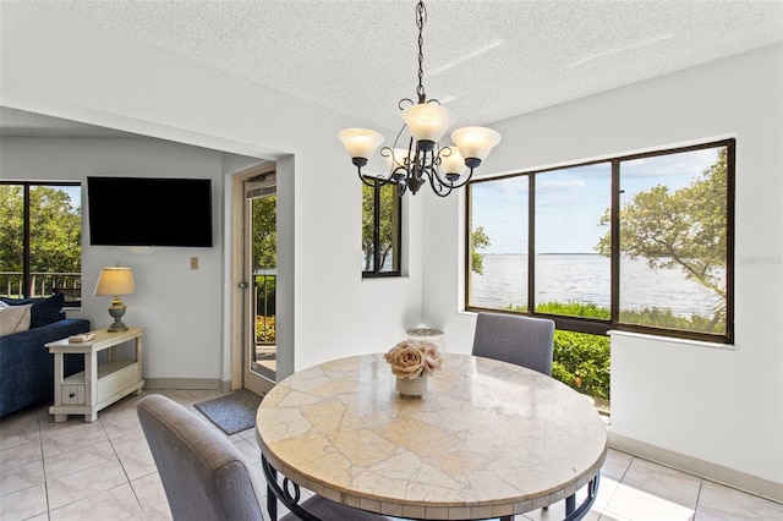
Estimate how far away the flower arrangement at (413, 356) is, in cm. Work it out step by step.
Opposite edges: (384, 358), (442, 358)
Physical size ≈ 21.4 cm
Size in pixels = 442 - 384 = 58 px
Focal length ≈ 380 px
Depth = focal length * physical size / size in pixels = 380 * 21.4 / 58 = 140.2 cm
